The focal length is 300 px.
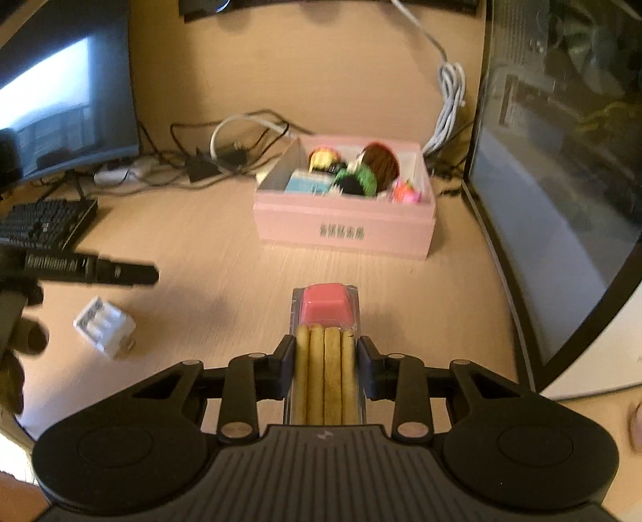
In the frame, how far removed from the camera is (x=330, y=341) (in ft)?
0.434

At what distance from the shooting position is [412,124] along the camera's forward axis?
44.6 cm

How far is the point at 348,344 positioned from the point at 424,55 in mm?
462

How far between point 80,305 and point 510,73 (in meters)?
0.599

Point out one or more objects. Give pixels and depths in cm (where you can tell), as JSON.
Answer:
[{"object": "black keyboard", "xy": [44, 225]}, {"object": "wooden desk", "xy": [193, 249], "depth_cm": 35.0}, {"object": "clear snack pack", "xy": [325, 341]}, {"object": "small white battery holder", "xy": [105, 327], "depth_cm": 25.0}, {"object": "pink box", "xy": [345, 231], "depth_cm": 32.0}, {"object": "large glass-sided computer case", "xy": [562, 181]}]

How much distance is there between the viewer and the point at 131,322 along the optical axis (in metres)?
0.257

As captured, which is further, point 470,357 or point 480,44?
point 480,44

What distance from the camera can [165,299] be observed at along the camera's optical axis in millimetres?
291

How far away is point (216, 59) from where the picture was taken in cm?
40.2

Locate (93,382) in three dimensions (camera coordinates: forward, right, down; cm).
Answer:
(21.4, -22.8, 10.6)

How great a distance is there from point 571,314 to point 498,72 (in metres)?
0.323

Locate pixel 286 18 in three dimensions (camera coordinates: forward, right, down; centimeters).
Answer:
(34.5, -6.2, -41.0)

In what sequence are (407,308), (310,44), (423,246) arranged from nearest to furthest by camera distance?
1. (407,308)
2. (423,246)
3. (310,44)

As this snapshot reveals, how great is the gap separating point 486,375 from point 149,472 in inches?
3.47

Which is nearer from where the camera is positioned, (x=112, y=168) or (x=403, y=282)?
(x=403, y=282)

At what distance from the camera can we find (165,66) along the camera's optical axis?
40.8 centimetres

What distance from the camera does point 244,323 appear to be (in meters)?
0.270

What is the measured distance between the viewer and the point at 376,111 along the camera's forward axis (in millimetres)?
442
